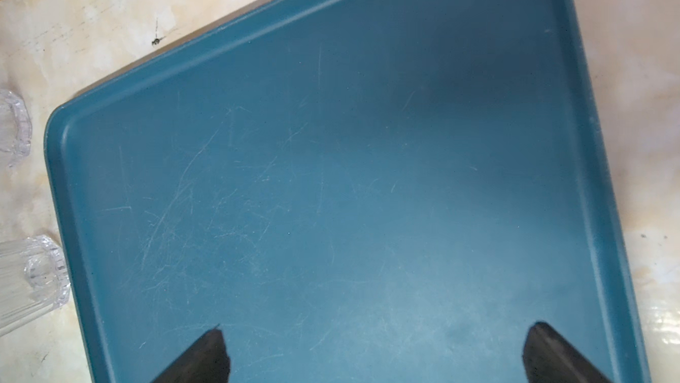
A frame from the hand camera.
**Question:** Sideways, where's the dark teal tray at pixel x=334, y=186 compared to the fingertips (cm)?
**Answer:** About 2.6 cm to the left.

